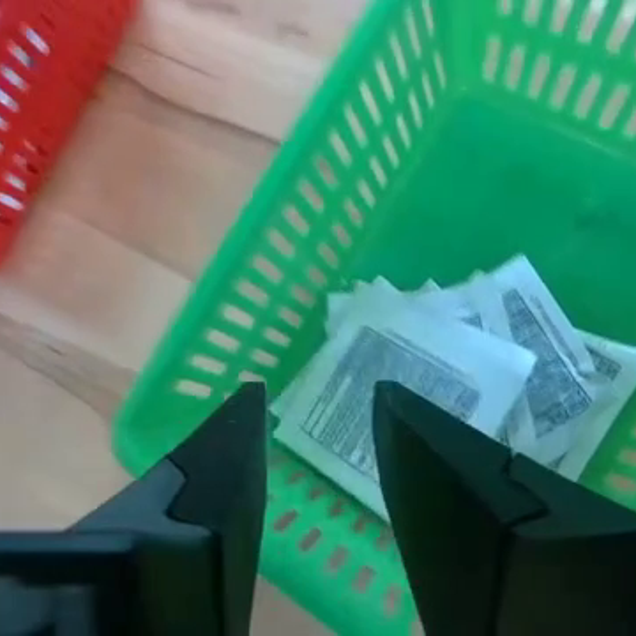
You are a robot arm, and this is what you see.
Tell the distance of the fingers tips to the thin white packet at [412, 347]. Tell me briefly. That's about 5.1 centimetres.
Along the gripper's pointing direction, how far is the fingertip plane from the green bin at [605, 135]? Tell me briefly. Approximately 7.1 centimetres.
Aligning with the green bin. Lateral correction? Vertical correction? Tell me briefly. Jog 8.0 centimetres right and 4.7 centimetres up.
